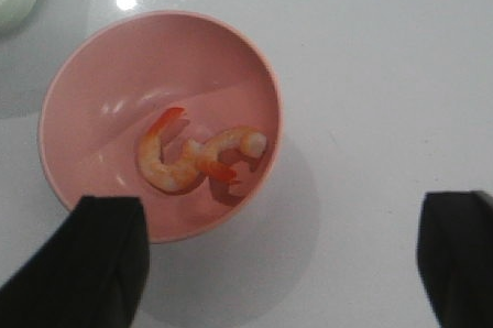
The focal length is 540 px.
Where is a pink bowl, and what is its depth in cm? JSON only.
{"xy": [159, 61], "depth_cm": 35.0}
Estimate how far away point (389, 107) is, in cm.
36.9
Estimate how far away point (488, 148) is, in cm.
36.0
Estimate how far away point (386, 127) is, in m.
0.364
